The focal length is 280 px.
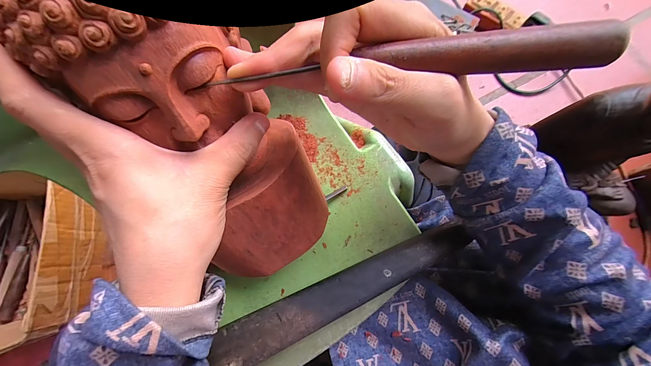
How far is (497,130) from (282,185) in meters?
0.136

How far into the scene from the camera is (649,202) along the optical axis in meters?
0.473

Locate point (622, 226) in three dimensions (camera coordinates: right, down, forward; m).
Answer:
(0.561, 0.081, 0.523)

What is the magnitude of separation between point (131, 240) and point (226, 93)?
0.290 feet

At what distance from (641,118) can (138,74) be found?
0.406m

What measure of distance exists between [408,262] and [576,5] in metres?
0.763

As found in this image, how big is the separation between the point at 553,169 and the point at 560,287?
0.084 meters

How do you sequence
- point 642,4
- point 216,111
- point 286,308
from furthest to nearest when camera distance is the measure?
point 642,4, point 286,308, point 216,111

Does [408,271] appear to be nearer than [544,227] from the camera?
No

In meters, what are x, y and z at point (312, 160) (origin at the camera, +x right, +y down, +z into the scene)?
(-0.014, -0.024, 0.305)

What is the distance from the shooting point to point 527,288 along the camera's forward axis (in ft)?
0.683

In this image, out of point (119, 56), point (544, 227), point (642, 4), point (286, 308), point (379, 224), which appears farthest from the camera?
point (642, 4)

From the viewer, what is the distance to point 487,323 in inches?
9.79

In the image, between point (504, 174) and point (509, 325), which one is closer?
point (504, 174)

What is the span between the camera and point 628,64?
0.575m

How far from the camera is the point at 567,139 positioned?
30.9 centimetres

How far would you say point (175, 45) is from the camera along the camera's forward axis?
127 millimetres

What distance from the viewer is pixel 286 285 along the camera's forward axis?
268 mm

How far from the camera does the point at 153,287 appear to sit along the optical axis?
0.447 feet

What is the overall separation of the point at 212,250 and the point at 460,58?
0.515 feet

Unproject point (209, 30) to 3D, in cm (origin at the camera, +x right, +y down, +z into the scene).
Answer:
(-5.9, -7.8, 14.1)

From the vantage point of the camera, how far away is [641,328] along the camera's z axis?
18.5 cm
